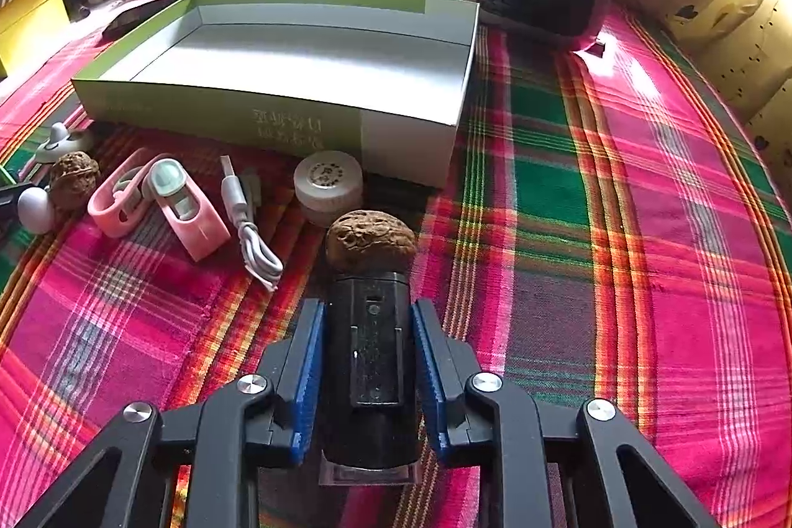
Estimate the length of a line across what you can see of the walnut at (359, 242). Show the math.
Real span ≈ 3.0 cm
Opposite edges: (325, 241), (417, 244)
Apparent span = √((417 - 325)² + (244 - 241)²) = 92 px
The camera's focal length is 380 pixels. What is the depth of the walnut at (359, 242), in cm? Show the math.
Depth = focal length × real span / apparent span = 380 × 3.0 / 92 = 12.4 cm
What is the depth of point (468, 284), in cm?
13.6
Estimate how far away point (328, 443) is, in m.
0.09
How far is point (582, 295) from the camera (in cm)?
13.0
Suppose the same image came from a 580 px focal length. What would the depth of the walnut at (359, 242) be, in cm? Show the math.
Depth = focal length × real span / apparent span = 580 × 3.0 / 92 = 18.9 cm
